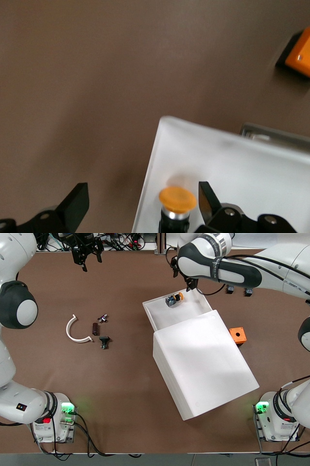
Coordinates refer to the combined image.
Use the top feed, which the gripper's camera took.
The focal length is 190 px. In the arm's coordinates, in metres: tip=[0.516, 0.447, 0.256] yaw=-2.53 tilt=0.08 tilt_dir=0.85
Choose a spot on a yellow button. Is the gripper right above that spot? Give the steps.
Yellow button: pixel (177, 203)
Spot straight below the gripper: (149, 165)
Gap right in the image ≈ 0.031 m
Gap up in the image ≈ -0.031 m
Image right, in the arm's axes = (cos(yaw), sin(yaw)) = (cos(-2.53), sin(-2.53)) = (-0.819, -0.574)
Image up, in the arm's axes = (-sin(yaw), cos(yaw)) = (0.574, -0.819)
Move = gap right · image right + gap up · image up = 0.031 · (-0.819, -0.574) + (-0.031) · (0.574, -0.819) = (-0.043, 0.008) m
New position = tip + move = (0.516, 0.447) + (-0.043, 0.008) = (0.473, 0.455) m
Length of the move = √((-0.043)² + 0.008²) = 0.044 m
Lined up (within 0.02 m)? 0.044 ≥ 0.02, so no
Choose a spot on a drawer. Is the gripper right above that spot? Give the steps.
Drawer: pixel (232, 165)
Spot straight below the gripper: (149, 165)
Gap right in the image ≈ 0.087 m
Gap up in the image ≈ 0.005 m
Image right, in the arm's axes = (cos(yaw), sin(yaw)) = (cos(-2.53), sin(-2.53)) = (-0.819, -0.574)
Image up, in the arm's axes = (-sin(yaw), cos(yaw)) = (0.574, -0.819)
Move = gap right · image right + gap up · image up = 0.087 · (-0.819, -0.574) + 0.005 · (0.574, -0.819) = (-0.068, -0.054) m
New position = tip + move = (0.516, 0.447) + (-0.068, -0.054) = (0.448, 0.393) m
Length of the move = √((-0.068)² + (-0.054)²) = 0.087 m
Lined up (within 0.02 m)? 0.087 ≥ 0.02, so no
